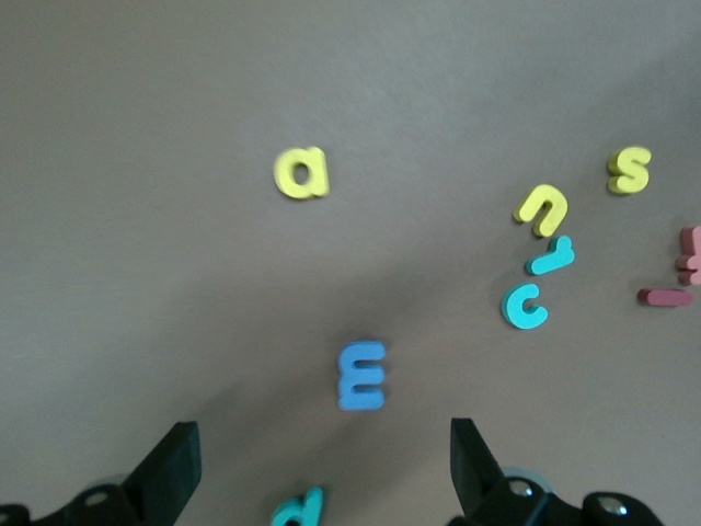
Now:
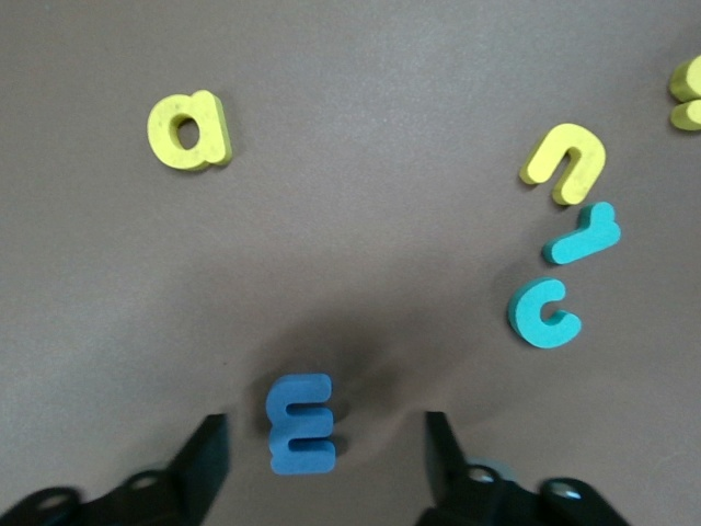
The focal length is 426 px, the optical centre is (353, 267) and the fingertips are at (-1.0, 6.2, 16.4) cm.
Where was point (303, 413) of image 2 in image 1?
[363, 367]
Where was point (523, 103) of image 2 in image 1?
[517, 169]
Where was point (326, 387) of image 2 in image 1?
[381, 350]
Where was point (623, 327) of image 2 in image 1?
[574, 317]
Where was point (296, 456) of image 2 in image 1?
[356, 397]
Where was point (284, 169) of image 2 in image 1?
[361, 202]
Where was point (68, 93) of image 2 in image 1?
[221, 140]
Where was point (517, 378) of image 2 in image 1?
[504, 349]
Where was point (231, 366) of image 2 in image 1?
[315, 333]
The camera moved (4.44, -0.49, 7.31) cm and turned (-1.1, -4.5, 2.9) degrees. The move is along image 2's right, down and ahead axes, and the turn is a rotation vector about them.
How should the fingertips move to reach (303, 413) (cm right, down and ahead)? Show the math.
Match in image 1: (363, 367)
Lens distortion: small
With the camera's turn undone = (363, 367) rotated by (1.1, 4.5, -2.9) degrees = (401, 357)
Parallax in x = 401 - 303 = 98 px
Pixels from centre = 401 - 353 = 48 px
Depth = (focal length * move right - pixels from centre * move ahead) / parallax = (426 * 4.44 - 48 * 7.31) / 98 = (1891.44 - 350.88) / 98 = 1540.56 / 98 = 15.7 cm
Right of the camera = (x - centre x) * depth / focal length = (303 - 353) * 15.7 / 426 = -1.8 cm
Down from the camera = (y - centre y) * depth / focal length = (413 - 267) * 15.7 / 426 = 5.4 cm
Offset = (right, down, depth) - fingertips = (-1.8, 5.4, 15.7) - (-1.0, 6.2, 16.4) = (-0.8, -0.8, -0.7) cm
If I closed now, would that point be between the fingertips? yes
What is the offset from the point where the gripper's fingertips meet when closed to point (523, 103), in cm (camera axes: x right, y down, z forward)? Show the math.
Match in image 1: (517, 169)
Lens distortion: small
With the camera's turn undone = (517, 169) rotated by (1.1, 4.5, -2.9) degrees = (552, 147)
Parallax in y = 147 - 103 = 44 px
Pixels from centre = 147 - 267 = -120 px
Depth = (focal length * move down - pixels from centre * move ahead) / parallax = (426 * (-0.49) - (-120) * 7.31) / 44 = (-208.74 - (-877.2)) / 44 = 668.46 / 44 = 15.2 cm
Right of the camera = (x - centre x) * depth / focal length = (523 - 353) * 15.2 / 426 = 6.1 cm
Down from the camera = (y - centre y) * depth / focal length = (103 - 267) * 15.2 / 426 = -5.9 cm
Offset = (right, down, depth) - fingertips = (6.1, -5.9, 15.2) - (-1.0, 6.2, 16.4) = (7.1, -12.1, -1.2) cm
If I closed now, would that point be between the fingertips? no
